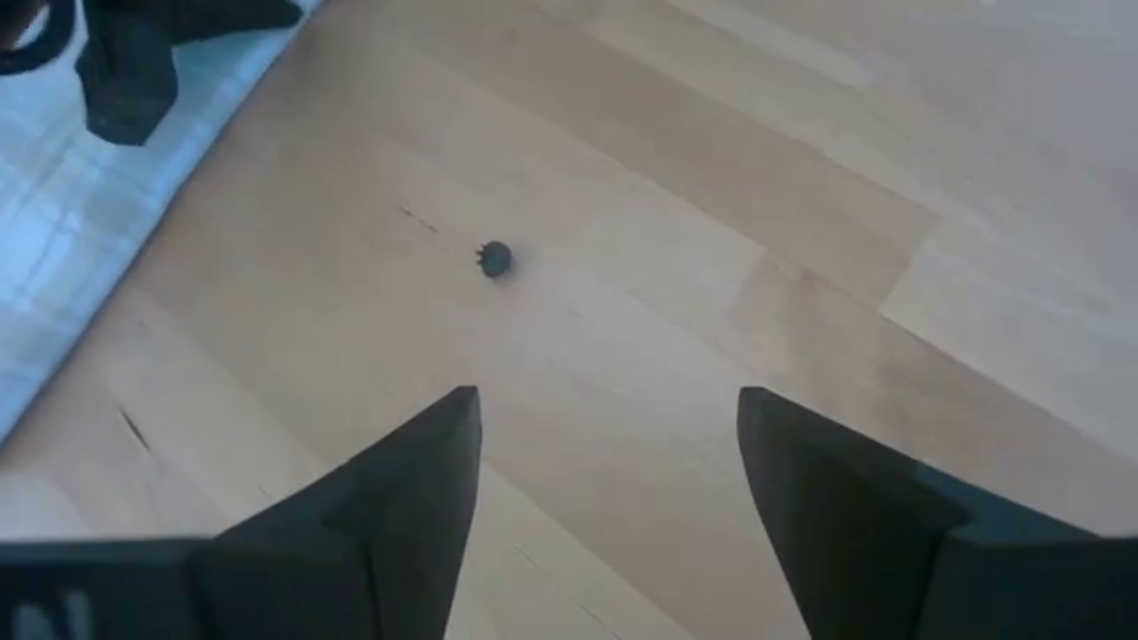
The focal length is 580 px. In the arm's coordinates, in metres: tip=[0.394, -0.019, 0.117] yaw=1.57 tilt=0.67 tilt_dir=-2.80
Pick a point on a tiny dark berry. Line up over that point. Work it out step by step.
Tiny dark berry: at (495, 262)
Going straight down, the gripper lands at: (682, 447)
Offset right in the picture ≈ -0.077 m
Offset up in the picture ≈ 0.081 m
Picture right, in the arm's axes = (cos(yaw), sin(yaw)) = (cos(1.57), sin(1.57)) = (0.001, 1.000)
Picture up, in the arm's axes = (-sin(yaw), cos(yaw)) = (-1.000, 0.001)
Move = offset right × picture right + offset up × picture up = -0.077 × (0.001, 1.000) + 0.081 × (-1.000, 0.001) = (-0.081, -0.077) m
Target = tip + move = (0.394, -0.019) + (-0.081, -0.077) = (0.313, -0.096) m
Length of the move = √((-0.081)² + (-0.077)²) = 0.112 m
Lined up before moving (within 0.02 m)? 0.112 ≥ 0.02, so no
